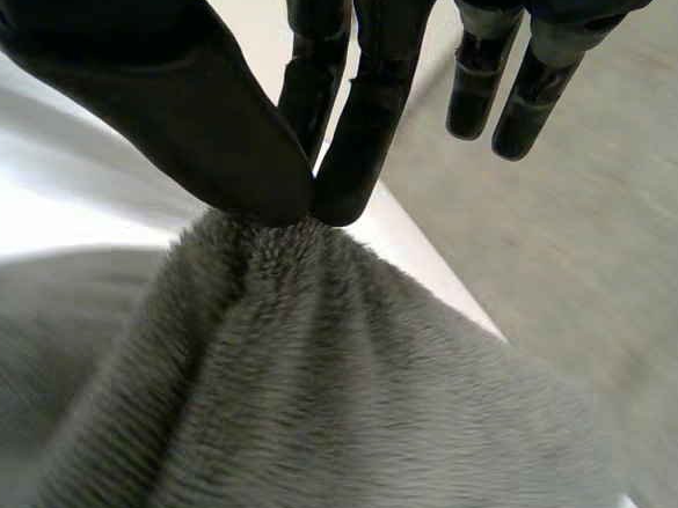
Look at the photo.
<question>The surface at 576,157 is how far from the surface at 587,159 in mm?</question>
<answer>The 3D distance between the surface at 587,159 and the surface at 576,157 comes to 14 millimetres.</answer>
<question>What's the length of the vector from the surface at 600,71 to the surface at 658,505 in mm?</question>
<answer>Measured in 3D, the distance from the surface at 600,71 to the surface at 658,505 is 579 millimetres.</answer>
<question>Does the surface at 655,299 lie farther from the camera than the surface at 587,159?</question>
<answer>no</answer>
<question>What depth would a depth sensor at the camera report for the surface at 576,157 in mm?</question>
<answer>The z-distance from the camera to the surface at 576,157 is 672 millimetres.</answer>
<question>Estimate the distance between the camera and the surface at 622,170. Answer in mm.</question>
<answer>The distance between the camera and the surface at 622,170 comes out to 626 millimetres.</answer>
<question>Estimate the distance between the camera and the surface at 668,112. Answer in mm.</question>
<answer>The surface at 668,112 has a depth from the camera of 605 millimetres.</answer>
